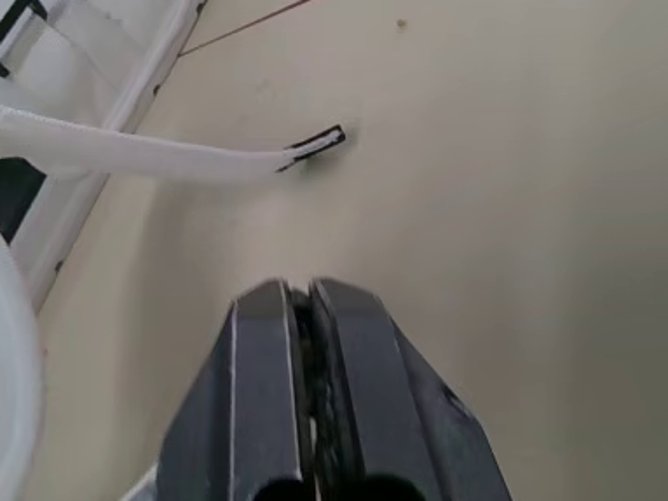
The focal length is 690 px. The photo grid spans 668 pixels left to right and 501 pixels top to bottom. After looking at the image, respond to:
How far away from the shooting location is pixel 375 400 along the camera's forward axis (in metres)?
0.07

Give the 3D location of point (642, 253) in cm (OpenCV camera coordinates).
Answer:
(5.9, 0.1, 13.7)

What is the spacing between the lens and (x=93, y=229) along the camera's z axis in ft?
0.90

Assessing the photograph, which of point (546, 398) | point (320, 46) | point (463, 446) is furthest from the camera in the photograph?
point (320, 46)

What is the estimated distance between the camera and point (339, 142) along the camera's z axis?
0.667 ft

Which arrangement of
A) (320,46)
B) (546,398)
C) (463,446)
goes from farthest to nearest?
1. (320,46)
2. (546,398)
3. (463,446)

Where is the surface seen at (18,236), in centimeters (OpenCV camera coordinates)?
(-12.7, -0.5, 26.0)

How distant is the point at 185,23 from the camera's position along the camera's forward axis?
291mm

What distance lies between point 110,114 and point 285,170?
11.6 cm

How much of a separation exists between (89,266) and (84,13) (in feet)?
0.35

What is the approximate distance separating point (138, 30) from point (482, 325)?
0.691ft

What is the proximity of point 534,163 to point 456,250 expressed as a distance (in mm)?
27

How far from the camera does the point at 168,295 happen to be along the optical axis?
221mm

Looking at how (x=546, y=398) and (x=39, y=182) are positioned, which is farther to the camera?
(x=39, y=182)

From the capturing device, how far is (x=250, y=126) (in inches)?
9.31

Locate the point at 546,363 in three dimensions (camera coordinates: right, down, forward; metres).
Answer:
(0.041, 0.022, 0.137)

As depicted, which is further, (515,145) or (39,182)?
(39,182)

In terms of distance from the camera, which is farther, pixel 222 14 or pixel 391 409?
pixel 222 14

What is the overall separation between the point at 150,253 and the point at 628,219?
158mm

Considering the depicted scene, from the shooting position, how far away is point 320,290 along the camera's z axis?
9.5 cm

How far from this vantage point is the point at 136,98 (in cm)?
28.3

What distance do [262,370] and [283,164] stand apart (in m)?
0.14

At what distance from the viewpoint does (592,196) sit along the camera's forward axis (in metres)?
0.15
